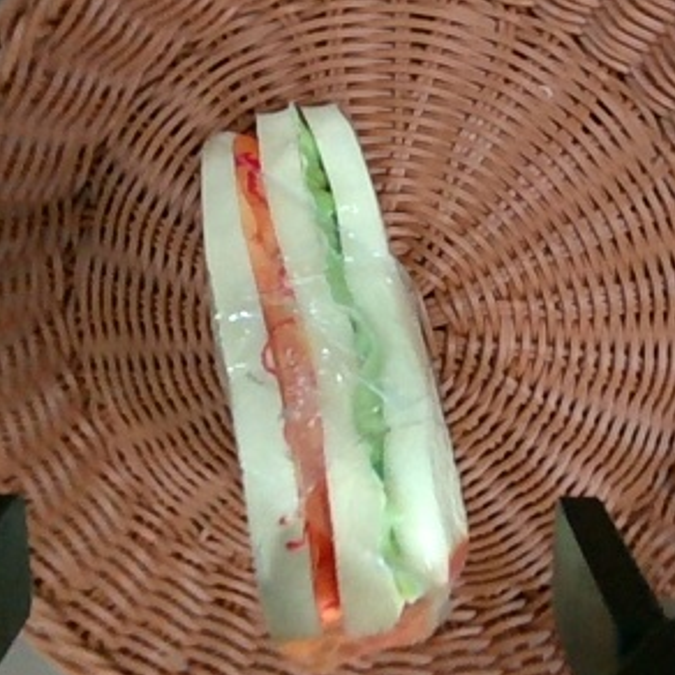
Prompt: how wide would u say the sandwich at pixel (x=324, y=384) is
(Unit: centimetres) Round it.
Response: About 5 centimetres.

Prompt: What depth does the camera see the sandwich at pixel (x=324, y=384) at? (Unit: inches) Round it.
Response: Estimated at 9 inches.

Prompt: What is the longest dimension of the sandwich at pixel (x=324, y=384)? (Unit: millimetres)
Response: Somewhere around 149 millimetres.

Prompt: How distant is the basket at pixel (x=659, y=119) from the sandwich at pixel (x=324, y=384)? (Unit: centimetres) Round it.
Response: Close to 14 centimetres.

